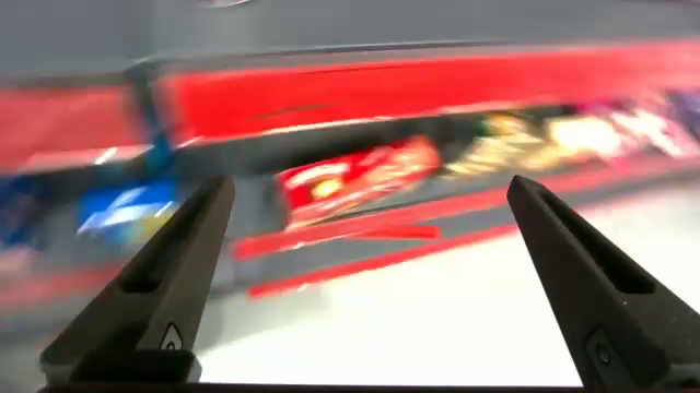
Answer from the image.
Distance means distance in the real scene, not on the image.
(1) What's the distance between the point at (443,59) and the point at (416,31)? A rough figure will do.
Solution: 0.03 m
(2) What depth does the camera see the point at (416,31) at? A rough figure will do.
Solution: 0.25 m
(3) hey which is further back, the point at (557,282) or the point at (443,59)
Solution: the point at (443,59)
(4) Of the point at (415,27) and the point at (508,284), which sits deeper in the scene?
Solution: the point at (508,284)
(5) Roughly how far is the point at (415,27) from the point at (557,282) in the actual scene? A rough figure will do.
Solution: 0.21 m
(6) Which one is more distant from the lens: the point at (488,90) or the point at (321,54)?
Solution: the point at (488,90)
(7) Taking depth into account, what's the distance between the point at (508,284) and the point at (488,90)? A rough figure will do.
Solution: 0.90 m
